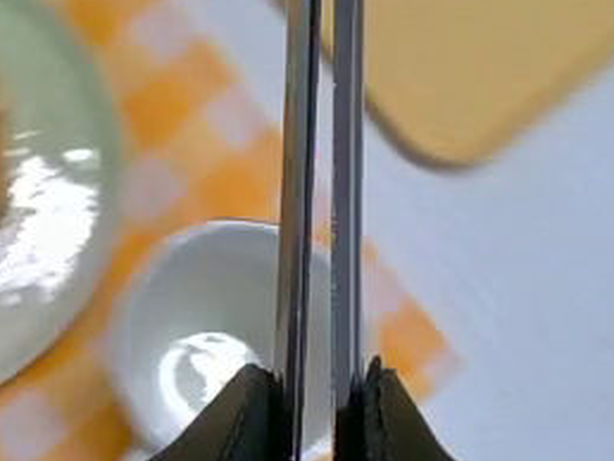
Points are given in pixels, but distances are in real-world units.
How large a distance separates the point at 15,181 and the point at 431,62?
0.205 metres

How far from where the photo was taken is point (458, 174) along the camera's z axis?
1.486ft

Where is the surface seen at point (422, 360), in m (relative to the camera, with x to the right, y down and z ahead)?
(0.053, 0.059, 0.418)

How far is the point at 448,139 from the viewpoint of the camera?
454 millimetres

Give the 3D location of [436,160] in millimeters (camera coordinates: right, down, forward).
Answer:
(63, -33, 449)

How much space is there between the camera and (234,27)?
0.449m

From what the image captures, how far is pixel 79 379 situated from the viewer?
387 millimetres

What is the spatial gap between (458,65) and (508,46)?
0.101 feet

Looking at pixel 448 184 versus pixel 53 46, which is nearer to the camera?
pixel 53 46

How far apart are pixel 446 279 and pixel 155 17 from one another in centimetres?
17.8

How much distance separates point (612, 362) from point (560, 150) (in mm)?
110

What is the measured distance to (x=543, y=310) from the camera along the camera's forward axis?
44.4 cm

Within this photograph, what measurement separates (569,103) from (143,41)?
21.5 cm

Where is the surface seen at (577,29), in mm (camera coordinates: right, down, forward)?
(142, -105, 488)

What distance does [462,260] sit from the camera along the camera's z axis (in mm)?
442

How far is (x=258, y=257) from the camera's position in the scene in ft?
1.032

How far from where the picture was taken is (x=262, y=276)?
1.054ft

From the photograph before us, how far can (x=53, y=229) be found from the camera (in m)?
0.398

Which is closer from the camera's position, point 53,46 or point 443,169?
point 53,46

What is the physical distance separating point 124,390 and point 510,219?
23.8 centimetres
